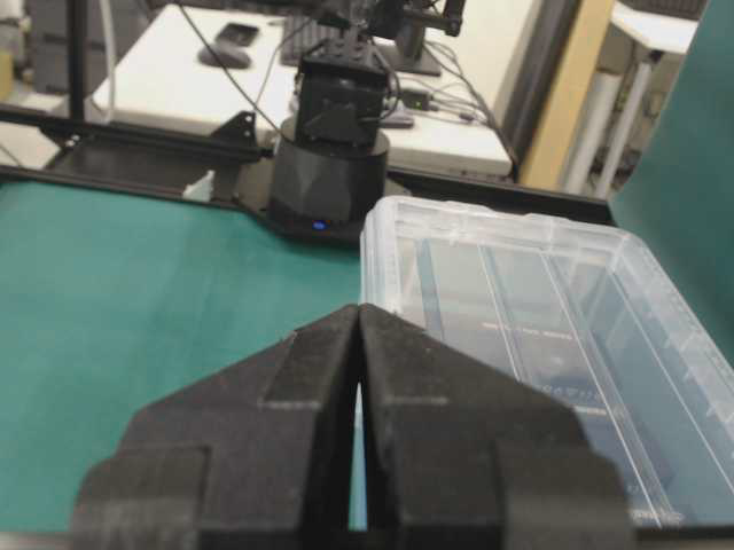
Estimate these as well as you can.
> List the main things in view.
black gripper, clear plastic box, green surface, black robot arm base, white desks, computer mouse, cables
> Is the white desk located at (173,69) at a shallower depth than the spot at (596,334)? (yes/no)
No.
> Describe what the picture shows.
A black gripper reaches over a green surface with a clear plastic box on it, while a black robot arm base and a white desk with electronics and cables stand behind.
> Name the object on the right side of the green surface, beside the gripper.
clear plastic box
> How far off is the spot at (462,138) from whoever took this picture?
1.22 m.
> Is the separation between the spot at (59,346) and the camera under 0.37 m? (yes/no)
No.
> I'm trying to figure out if the spot at (507,64) or the spot at (21,87) is closer to the camera. Which?
The spot at (507,64).
